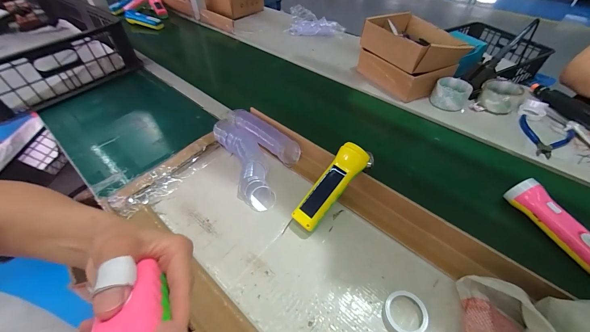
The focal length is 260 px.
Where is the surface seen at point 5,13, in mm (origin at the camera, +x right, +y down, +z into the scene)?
(-1150, -608, 1021)

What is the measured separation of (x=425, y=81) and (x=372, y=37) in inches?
7.46

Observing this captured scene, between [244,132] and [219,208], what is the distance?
0.175 m

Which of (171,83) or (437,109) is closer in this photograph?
(437,109)

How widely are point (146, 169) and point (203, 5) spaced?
34.39 inches

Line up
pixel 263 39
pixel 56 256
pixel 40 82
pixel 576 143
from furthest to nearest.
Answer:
pixel 263 39 > pixel 40 82 > pixel 576 143 > pixel 56 256

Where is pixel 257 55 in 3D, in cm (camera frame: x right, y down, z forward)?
(-14.0, -41.5, 96.2)

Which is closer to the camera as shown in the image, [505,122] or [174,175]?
[174,175]

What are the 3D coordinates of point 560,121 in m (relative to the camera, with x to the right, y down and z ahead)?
(0.649, -0.109, 0.627)

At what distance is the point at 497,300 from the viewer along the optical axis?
13.30 inches

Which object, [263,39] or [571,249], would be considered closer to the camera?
[571,249]

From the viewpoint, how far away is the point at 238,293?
0.370 meters

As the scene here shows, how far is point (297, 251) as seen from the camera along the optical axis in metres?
0.408

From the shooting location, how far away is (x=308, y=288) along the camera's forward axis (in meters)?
0.370

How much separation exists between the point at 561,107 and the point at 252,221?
0.849 meters

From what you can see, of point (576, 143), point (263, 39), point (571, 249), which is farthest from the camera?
point (263, 39)

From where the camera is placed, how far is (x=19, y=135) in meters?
1.178

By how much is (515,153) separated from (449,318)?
420mm

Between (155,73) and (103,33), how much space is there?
15.4cm

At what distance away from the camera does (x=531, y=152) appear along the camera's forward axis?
55.9cm

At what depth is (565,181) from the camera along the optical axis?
507 mm

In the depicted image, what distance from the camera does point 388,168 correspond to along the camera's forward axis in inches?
22.15

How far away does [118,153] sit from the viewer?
22.55 inches
